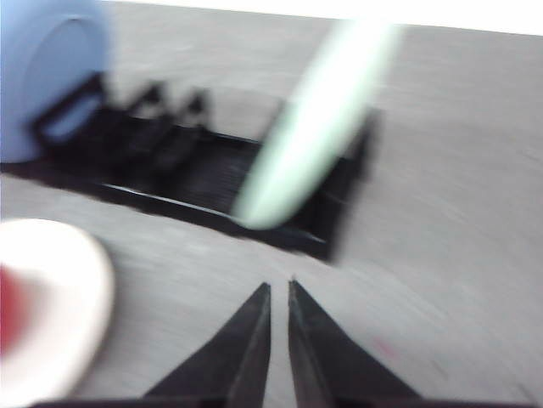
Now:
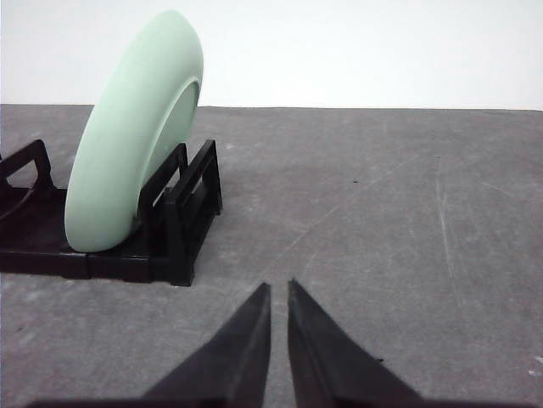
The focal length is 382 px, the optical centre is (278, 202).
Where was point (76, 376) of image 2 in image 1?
hidden
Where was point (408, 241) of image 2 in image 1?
out of view
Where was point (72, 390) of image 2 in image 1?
hidden
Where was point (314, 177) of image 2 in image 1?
[476, 142]
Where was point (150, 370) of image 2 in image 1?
hidden
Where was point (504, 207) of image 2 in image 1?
out of view
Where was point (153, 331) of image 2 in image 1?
hidden
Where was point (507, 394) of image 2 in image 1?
out of view
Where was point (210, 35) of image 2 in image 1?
out of view
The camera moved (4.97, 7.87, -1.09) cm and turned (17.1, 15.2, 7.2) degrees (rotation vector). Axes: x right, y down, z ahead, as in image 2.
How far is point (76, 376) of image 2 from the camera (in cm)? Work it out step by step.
In image 1: hidden, so can't triangulate
Depth by eye ≈ 23.8 cm
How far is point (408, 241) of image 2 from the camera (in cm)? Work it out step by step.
In image 1: out of view, so can't triangulate
Depth by eye ≈ 35.2 cm
